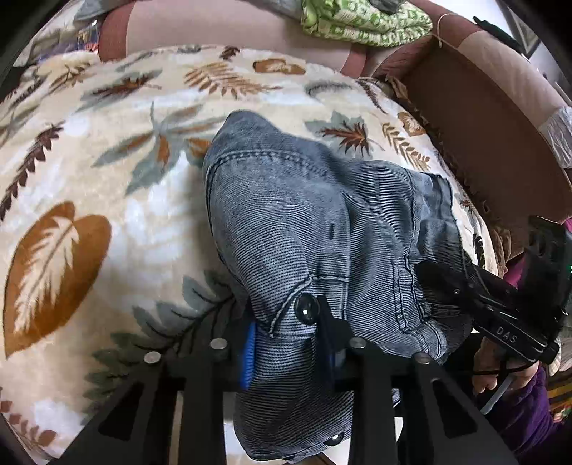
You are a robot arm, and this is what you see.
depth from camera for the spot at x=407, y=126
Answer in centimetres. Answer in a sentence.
The depth of the spot at x=407, y=126 is 46.0 centimetres.
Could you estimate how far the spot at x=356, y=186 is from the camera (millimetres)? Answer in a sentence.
The spot at x=356, y=186 sits 161 millimetres from the camera.
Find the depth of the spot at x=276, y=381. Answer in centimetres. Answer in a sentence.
Looking through the camera, the spot at x=276, y=381 is about 8.7 centimetres away.
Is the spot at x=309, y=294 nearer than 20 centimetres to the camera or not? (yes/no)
Yes.
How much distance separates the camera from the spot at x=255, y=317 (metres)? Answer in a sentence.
Seen from the camera, the spot at x=255, y=317 lies at a depth of 0.098 metres.
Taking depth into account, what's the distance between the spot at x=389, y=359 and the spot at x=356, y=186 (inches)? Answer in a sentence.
The spot at x=389, y=359 and the spot at x=356, y=186 are 5.1 inches apart.
